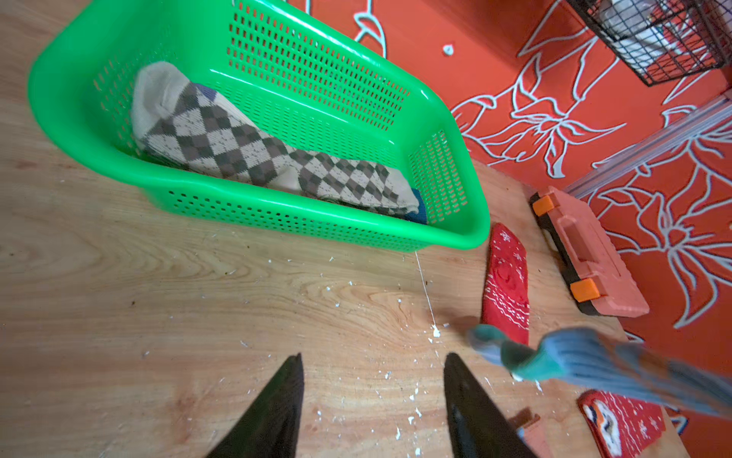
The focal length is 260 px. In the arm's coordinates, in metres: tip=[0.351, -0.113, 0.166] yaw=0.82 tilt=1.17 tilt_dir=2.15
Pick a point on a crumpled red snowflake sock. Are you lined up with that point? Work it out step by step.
Crumpled red snowflake sock: pixel (506, 277)
Spot straight below the gripper: (277, 398)
Offset right in the picture ≈ 0.321 m
Offset up in the picture ≈ 0.159 m
Picture right, in the arm's axes = (cos(yaw), sin(yaw)) = (cos(0.82), sin(0.82)) = (0.682, 0.731)
Picture up, in the arm's axes = (-sin(yaw), cos(yaw)) = (-0.731, 0.682)
Move = offset right * picture right + offset up * picture up = 0.321 * (0.682, 0.731) + 0.159 * (-0.731, 0.682) = (0.103, 0.343) m
Target = tip + move = (0.351, -0.113) + (0.103, 0.343) = (0.454, 0.230) m
Length of the move = sqrt(0.103^2 + 0.343^2) = 0.358 m
Lined up (within 0.02 m)? 0.358 >= 0.02, so no
